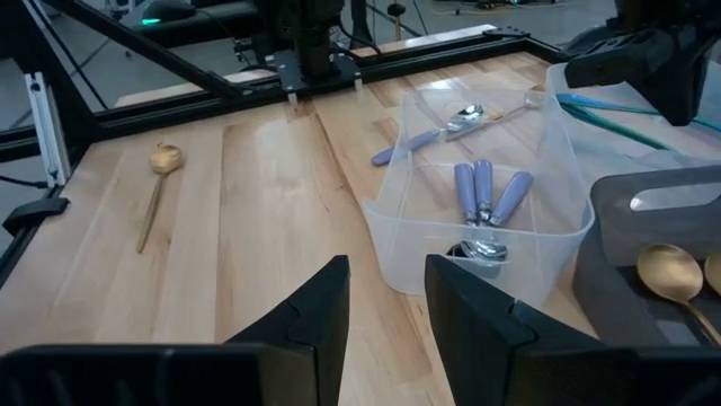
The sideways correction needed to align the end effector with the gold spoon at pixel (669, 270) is 20.5 cm right.
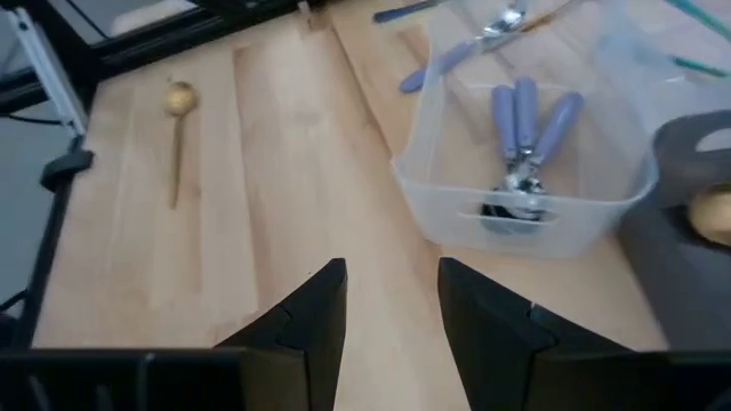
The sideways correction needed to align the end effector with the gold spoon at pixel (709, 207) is 21.3 cm right.
